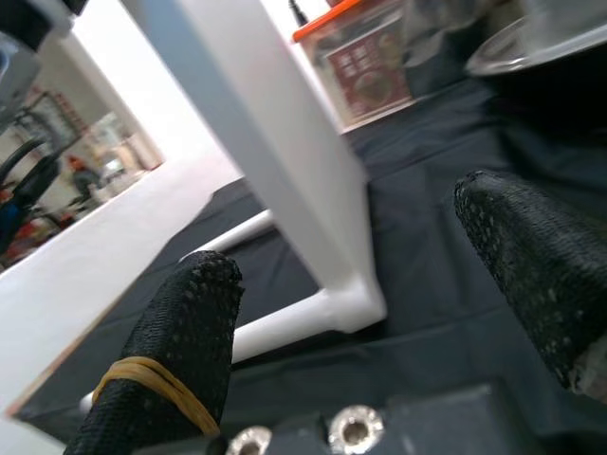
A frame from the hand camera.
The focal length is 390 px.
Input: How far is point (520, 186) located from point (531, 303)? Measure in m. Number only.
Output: 0.03
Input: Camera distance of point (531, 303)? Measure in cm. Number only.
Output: 7
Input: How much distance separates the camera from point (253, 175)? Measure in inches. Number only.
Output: 10
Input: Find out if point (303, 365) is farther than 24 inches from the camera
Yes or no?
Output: No
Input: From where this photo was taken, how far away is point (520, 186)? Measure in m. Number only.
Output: 0.08
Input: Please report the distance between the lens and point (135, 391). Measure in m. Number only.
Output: 0.06
